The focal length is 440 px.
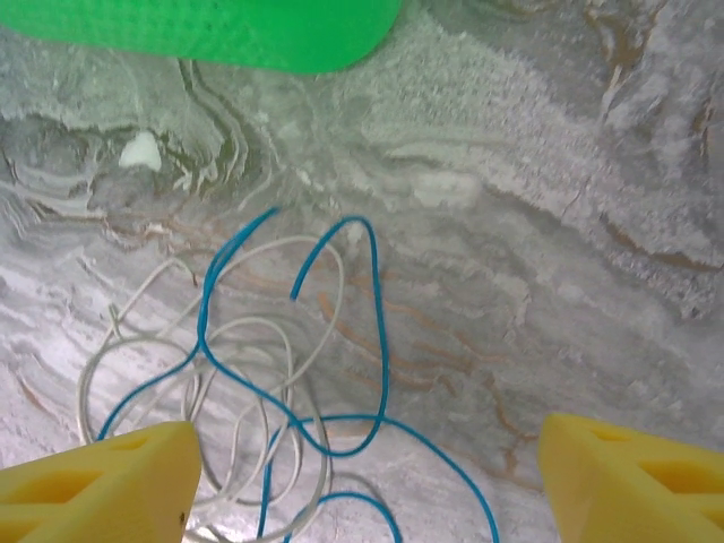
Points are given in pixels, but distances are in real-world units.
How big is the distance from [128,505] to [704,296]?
0.549ft

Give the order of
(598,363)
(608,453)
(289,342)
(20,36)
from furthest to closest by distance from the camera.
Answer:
(20,36), (289,342), (598,363), (608,453)

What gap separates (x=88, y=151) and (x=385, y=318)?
0.509 feet

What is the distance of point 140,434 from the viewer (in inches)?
3.29

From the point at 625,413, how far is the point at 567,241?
0.06 metres

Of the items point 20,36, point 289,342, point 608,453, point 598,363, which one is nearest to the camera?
point 608,453

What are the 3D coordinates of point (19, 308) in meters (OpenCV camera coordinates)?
(-0.150, 0.016, 0.190)

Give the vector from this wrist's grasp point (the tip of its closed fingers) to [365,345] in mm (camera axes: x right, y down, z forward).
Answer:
(0, -9, 67)

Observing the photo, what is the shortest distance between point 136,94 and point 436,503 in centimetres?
21.0

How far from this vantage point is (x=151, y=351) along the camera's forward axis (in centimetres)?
17.5

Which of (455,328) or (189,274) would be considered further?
(189,274)

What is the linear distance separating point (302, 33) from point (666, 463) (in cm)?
14.8

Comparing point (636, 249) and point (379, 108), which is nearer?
point (636, 249)

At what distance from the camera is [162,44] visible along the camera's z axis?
0.17m

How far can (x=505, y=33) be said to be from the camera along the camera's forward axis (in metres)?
0.17

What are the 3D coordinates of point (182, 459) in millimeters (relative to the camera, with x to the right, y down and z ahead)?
(-36, 37, 87)

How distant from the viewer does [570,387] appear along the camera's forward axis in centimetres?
14.5

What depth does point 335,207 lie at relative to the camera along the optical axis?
0.17 meters

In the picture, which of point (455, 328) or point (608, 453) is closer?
point (608, 453)

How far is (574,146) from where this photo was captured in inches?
6.24

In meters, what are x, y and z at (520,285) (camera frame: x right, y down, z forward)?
(0.055, 0.005, 0.154)

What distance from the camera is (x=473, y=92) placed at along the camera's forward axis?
6.67 inches

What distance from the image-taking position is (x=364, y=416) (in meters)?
0.15

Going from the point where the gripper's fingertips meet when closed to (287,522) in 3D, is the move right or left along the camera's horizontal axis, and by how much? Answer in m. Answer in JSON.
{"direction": "left", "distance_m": 0.028}

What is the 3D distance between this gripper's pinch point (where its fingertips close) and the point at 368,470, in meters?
0.07

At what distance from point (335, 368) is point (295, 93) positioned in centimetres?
11.3

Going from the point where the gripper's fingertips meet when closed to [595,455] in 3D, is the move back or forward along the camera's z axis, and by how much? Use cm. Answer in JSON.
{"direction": "back", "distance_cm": 2.0}
